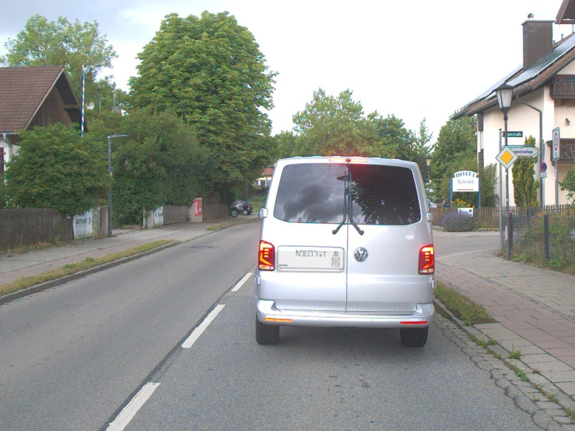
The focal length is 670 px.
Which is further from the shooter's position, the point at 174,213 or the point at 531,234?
the point at 174,213

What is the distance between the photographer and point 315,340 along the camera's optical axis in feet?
22.8

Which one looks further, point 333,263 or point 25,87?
point 25,87

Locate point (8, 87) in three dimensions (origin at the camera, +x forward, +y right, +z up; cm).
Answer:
(3879, -1598, 701)

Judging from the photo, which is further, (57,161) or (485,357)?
(57,161)

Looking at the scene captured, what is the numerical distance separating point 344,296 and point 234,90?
40.6 meters

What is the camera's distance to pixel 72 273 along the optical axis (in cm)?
1324

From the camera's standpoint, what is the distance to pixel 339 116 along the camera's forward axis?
77.0 m

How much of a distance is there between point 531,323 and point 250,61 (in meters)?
42.4

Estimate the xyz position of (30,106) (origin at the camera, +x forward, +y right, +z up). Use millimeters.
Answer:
(36876, -14016, 5679)

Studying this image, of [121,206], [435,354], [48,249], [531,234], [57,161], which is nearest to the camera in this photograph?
[435,354]

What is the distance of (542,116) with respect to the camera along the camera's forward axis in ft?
112

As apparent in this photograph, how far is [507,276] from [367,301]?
7.25 m

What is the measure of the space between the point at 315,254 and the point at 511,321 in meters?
3.38

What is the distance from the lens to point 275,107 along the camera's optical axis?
50.3 metres

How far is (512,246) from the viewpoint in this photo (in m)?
16.6

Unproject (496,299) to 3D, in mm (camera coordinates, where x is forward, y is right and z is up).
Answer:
(9959, 3159, -1211)

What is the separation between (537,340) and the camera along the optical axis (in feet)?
23.7

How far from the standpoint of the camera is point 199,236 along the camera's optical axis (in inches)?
1118

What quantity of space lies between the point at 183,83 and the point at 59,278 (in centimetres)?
3479

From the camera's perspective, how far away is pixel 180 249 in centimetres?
2124

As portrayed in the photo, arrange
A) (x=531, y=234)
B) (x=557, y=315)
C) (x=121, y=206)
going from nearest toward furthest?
(x=557, y=315) → (x=531, y=234) → (x=121, y=206)

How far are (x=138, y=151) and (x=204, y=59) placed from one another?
1522cm
